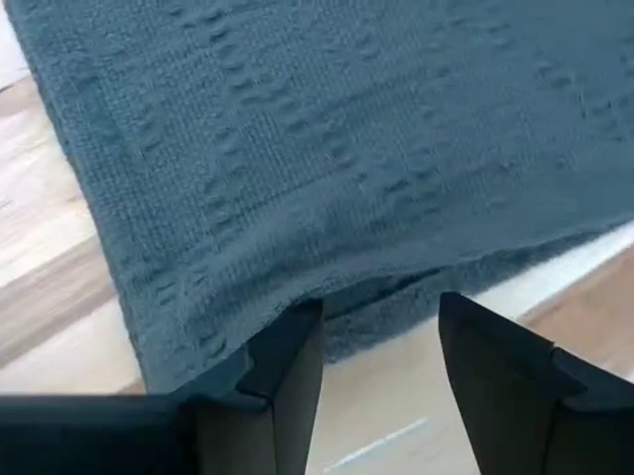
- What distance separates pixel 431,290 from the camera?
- about 5 inches
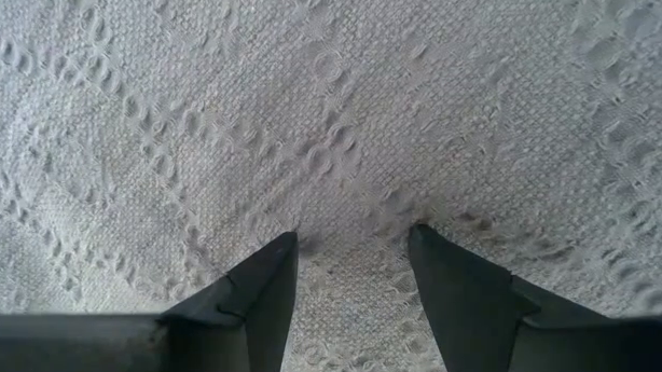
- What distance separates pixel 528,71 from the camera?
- about 3 inches
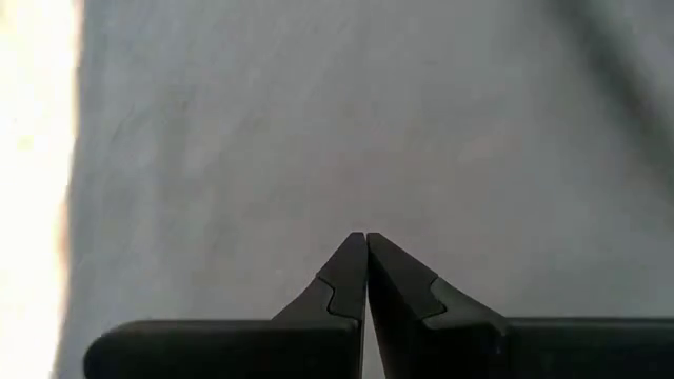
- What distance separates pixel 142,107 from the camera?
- about 7 inches
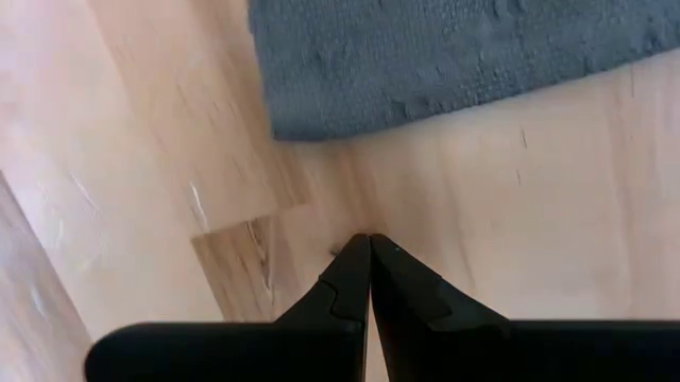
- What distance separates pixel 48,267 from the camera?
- about 4 inches
